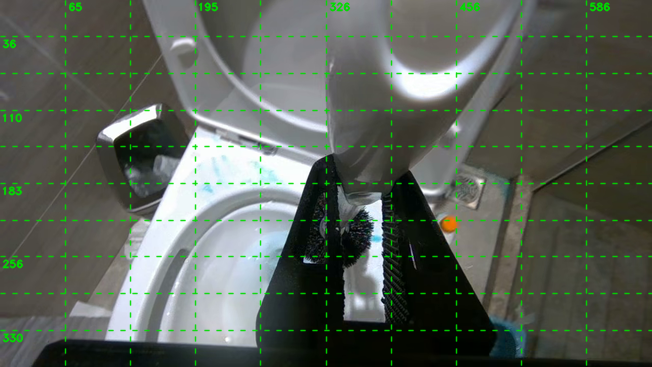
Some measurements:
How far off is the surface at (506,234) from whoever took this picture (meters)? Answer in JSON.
{"estimate_m": 0.865}
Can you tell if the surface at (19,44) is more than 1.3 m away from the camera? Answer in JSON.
{"estimate": false}
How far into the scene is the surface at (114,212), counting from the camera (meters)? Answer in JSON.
{"estimate_m": 0.844}
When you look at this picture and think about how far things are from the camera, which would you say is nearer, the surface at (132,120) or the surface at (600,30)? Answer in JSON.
{"estimate": "surface at (600,30)"}
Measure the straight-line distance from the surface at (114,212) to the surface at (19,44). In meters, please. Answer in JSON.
{"estimate_m": 0.436}
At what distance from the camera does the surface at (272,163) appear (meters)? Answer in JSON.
{"estimate_m": 0.532}
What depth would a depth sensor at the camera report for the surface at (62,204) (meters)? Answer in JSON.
{"estimate_m": 0.698}
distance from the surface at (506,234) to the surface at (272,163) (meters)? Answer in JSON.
{"estimate_m": 0.674}
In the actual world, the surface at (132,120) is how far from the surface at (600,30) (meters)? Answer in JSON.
{"estimate_m": 0.881}
